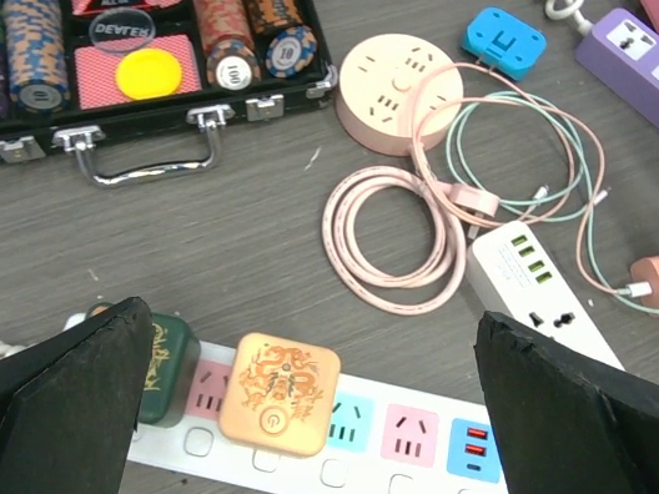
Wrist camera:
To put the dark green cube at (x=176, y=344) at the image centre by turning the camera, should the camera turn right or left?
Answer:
left
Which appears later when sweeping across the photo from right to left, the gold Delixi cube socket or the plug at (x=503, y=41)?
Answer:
the gold Delixi cube socket
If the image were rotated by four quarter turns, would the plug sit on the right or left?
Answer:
right
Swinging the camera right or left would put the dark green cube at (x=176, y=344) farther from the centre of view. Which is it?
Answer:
right
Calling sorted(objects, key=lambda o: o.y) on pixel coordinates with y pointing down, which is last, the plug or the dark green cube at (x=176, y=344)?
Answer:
the dark green cube
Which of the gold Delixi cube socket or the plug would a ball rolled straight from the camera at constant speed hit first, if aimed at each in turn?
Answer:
the gold Delixi cube socket
